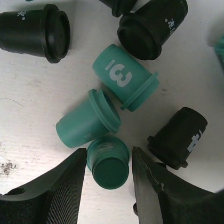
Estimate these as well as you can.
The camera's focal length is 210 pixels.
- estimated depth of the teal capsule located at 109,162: 14.0 centimetres
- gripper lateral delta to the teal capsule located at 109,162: 0.6 centimetres right
